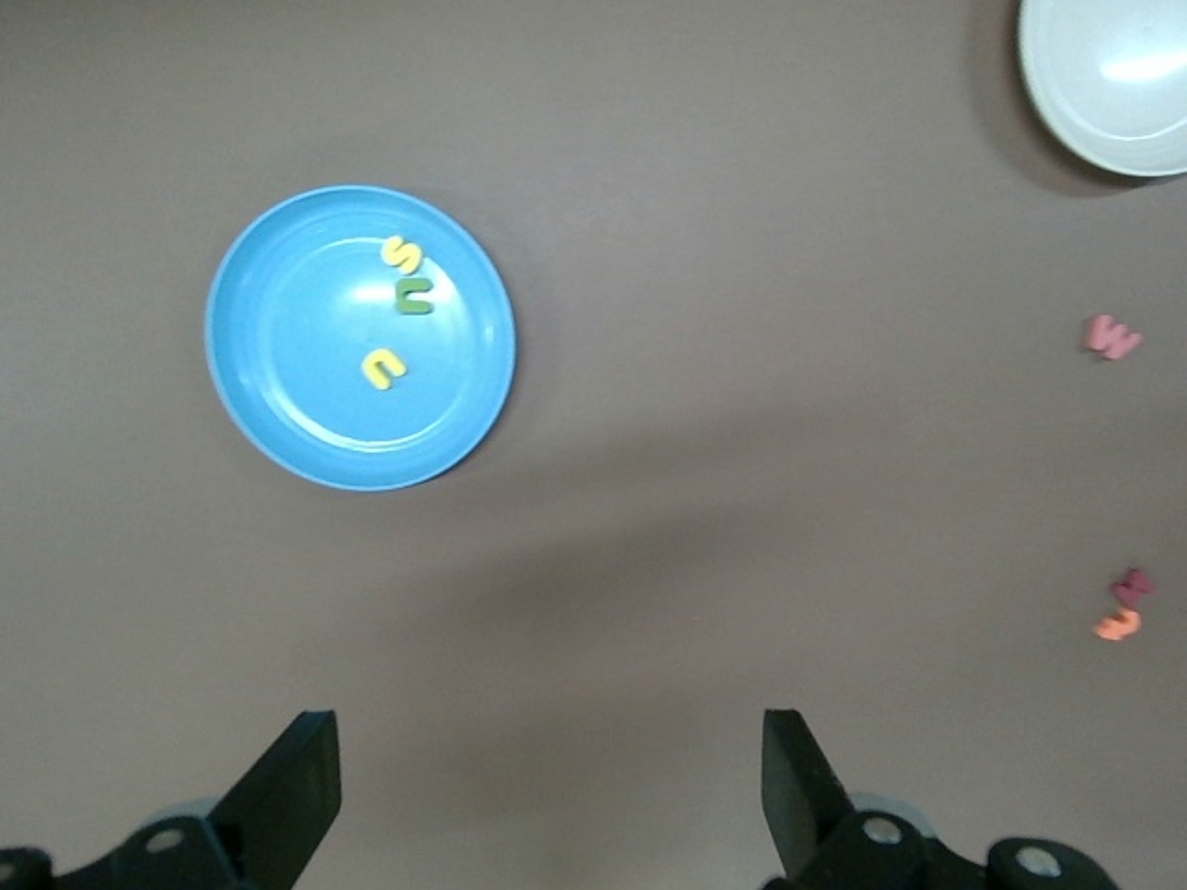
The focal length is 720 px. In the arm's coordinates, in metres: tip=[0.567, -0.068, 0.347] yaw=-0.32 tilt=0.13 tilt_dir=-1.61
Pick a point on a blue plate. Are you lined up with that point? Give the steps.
Blue plate: pixel (360, 325)
Spot straight below the gripper: (566, 437)
Error right in the image ≈ -0.136 m
Error up in the image ≈ 0.082 m
Image right, in the arm's axes = (cos(yaw), sin(yaw)) = (cos(-0.32), sin(-0.32)) = (0.949, -0.315)
Image up, in the arm's axes = (-sin(yaw), cos(yaw)) = (0.315, 0.949)
Move = error right × image right + error up × image up = -0.136 × (0.949, -0.315) + 0.082 × (0.315, 0.949) = (-0.103, 0.121) m
Target = tip + move = (0.567, -0.068) + (-0.103, 0.121) = (0.464, 0.053) m
Distance to move = √((-0.103)² + 0.121²) = 0.159 m
Lined up (within 0.02 m)? 0.159 ≥ 0.02, so no
